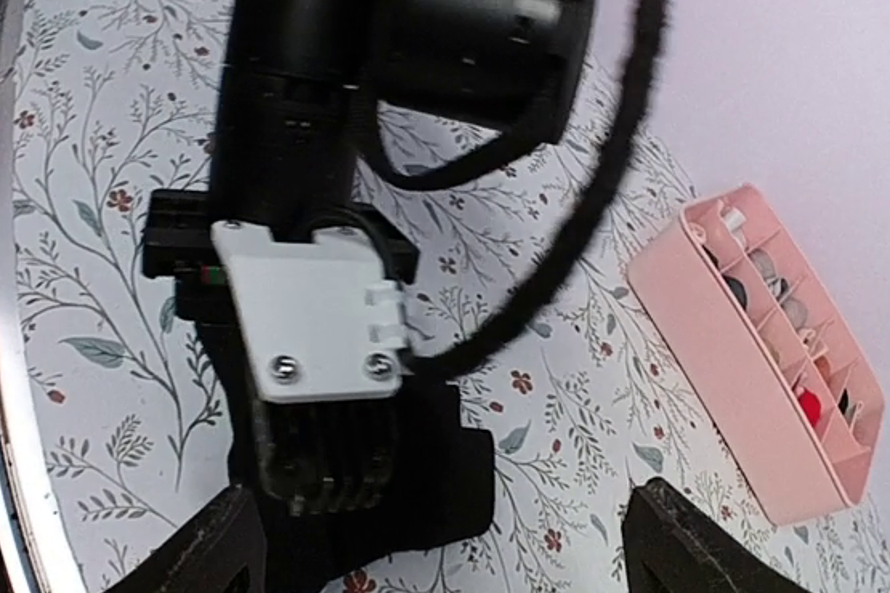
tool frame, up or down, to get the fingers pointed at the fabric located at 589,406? In the gripper frame, pointing straight at the fabric located at 589,406 requires the gripper to move down.
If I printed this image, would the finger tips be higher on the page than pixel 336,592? Yes.
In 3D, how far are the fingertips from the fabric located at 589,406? From the fingertips, the distance to the fabric located at 589,406 comes to 291 mm.
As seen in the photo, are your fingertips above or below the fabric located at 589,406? In the photo, the fingertips are below the fabric located at 589,406.
